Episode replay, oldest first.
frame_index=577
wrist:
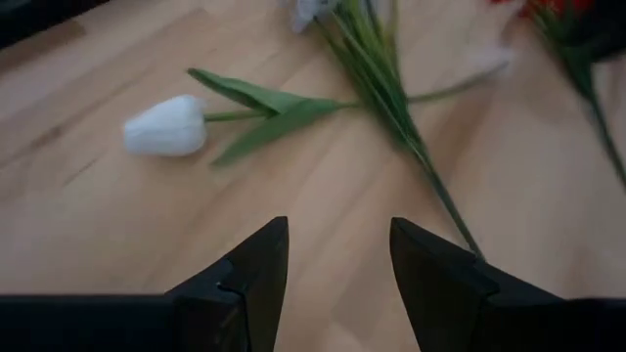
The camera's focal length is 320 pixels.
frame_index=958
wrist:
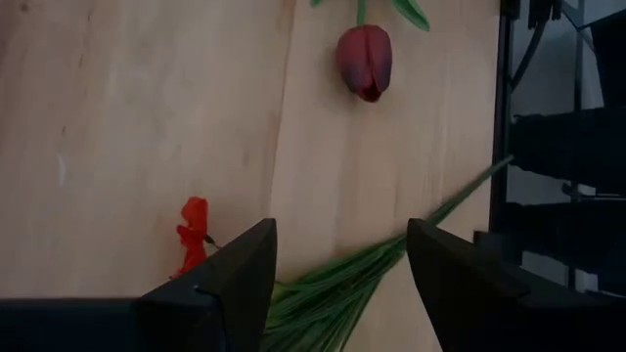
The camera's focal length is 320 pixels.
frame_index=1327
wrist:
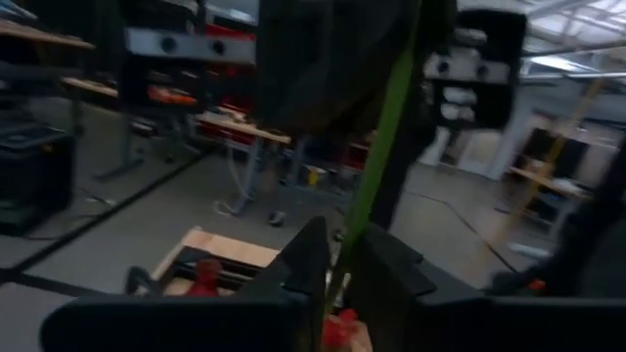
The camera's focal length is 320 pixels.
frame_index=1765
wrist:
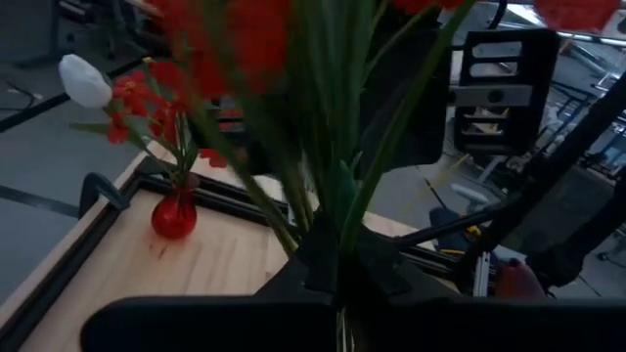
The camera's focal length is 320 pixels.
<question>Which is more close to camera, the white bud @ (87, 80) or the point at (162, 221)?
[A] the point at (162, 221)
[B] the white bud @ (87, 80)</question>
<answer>[B]</answer>
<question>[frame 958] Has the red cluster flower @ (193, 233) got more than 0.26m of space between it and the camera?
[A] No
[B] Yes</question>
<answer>[A]</answer>
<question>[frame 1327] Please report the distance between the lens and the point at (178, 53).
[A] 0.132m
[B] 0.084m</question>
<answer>[A]</answer>
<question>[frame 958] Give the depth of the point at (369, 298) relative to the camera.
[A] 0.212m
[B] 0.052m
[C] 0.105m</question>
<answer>[A]</answer>
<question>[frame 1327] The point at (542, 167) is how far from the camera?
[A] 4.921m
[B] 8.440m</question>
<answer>[A]</answer>
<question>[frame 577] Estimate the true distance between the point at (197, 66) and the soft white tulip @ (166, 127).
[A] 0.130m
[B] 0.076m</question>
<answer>[B]</answer>
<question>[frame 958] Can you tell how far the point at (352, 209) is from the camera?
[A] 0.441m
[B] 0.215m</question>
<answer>[B]</answer>
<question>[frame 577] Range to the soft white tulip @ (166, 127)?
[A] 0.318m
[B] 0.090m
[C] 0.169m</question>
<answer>[C]</answer>
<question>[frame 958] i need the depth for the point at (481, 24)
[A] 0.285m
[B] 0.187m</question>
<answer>[A]</answer>
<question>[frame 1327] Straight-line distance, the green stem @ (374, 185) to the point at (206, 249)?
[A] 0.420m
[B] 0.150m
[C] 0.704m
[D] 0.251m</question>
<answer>[C]</answer>
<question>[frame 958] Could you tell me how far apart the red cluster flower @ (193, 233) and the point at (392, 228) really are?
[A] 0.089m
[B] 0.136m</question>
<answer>[B]</answer>
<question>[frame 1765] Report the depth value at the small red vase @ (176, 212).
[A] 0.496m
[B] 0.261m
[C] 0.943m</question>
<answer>[A]</answer>
